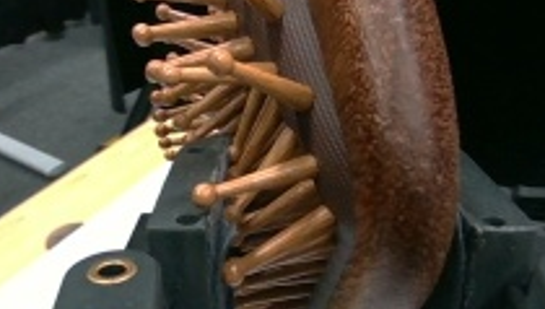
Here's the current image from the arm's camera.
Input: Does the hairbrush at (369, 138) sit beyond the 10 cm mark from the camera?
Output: no
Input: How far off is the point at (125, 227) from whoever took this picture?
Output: 52.5 cm from the camera.
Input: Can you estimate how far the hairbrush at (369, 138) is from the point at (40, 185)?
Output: Just about 170.7 cm.
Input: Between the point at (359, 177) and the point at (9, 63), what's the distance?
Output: Roughly 249.0 cm in a straight line.
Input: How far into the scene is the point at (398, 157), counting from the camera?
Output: It's roughly 7.2 cm from the lens.
